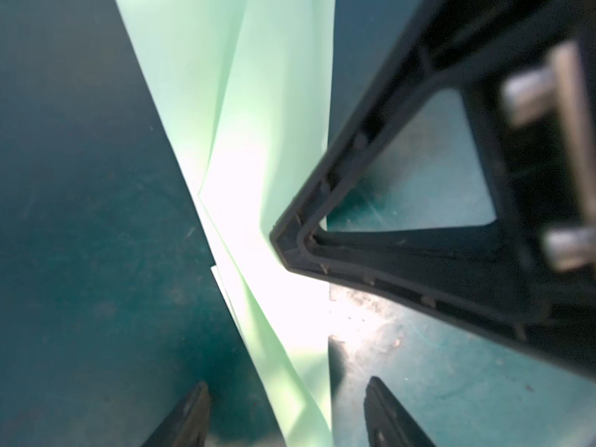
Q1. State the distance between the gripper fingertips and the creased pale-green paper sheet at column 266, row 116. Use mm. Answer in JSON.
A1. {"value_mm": 95}

